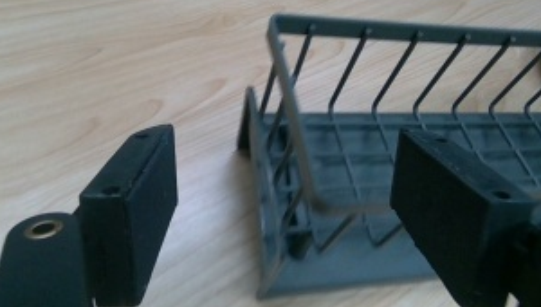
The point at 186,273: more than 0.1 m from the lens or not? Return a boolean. True
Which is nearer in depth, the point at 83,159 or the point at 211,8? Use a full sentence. From the camera's viewpoint, the closer of the point at 83,159 and the point at 211,8 is the point at 83,159.
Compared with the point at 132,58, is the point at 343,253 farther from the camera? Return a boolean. False
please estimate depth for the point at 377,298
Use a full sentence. The depth of the point at 377,298 is 0.217 m.
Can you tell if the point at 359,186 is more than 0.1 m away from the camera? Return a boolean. True
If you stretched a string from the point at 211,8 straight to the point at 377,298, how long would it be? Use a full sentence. The 3D distance between the point at 211,8 and the point at 377,298 comes to 0.253 m.
